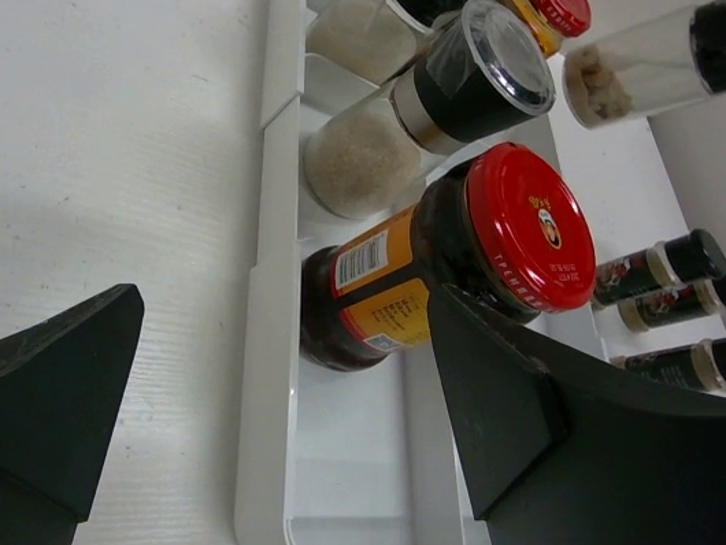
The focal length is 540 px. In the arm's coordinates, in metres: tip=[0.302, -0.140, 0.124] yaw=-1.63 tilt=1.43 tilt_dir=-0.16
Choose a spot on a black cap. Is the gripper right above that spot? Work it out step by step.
Black cap: pixel (695, 254)
Spot straight below the gripper: (140, 380)
Offset right in the picture ≈ 0.368 m
Offset up in the picture ≈ 0.124 m
Picture right, in the arm's axes = (cos(yaw), sin(yaw)) = (cos(-1.63), sin(-1.63)) = (-0.059, -0.998)
Picture up, in the arm's axes = (-sin(yaw), cos(yaw)) = (0.998, -0.059)
Move = offset right × picture right + offset up × picture up = 0.368 × (-0.059, -0.998) + 0.124 × (0.998, -0.059) = (0.102, -0.375) m
New position = tip + move = (0.302, -0.140) + (0.102, -0.375) = (0.404, -0.515) m
Length of the move = √(0.102² + (-0.375)²) = 0.389 m
Lined up (within 0.02 m)? 0.389 ≥ 0.02, so no
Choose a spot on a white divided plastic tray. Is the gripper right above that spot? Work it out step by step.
White divided plastic tray: pixel (347, 473)
Spot straight below the gripper: (140, 380)
Offset right in the picture ≈ 0.111 m
Offset up in the picture ≈ -0.031 m
Picture right, in the arm's axes = (cos(yaw), sin(yaw)) = (cos(-1.63), sin(-1.63)) = (-0.059, -0.998)
Picture up, in the arm's axes = (-sin(yaw), cos(yaw)) = (0.998, -0.059)
Move = offset right × picture right + offset up × picture up = 0.111 × (-0.059, -0.998) + (-0.031) × (0.998, -0.059) = (-0.037, -0.109) m
New position = tip + move = (0.302, -0.140) + (-0.037, -0.109) = (0.265, -0.249) m
Length of the move = √((-0.037)² + (-0.109)²) = 0.115 m
Lined up (within 0.02 m)? 0.115 ≥ 0.02, so no
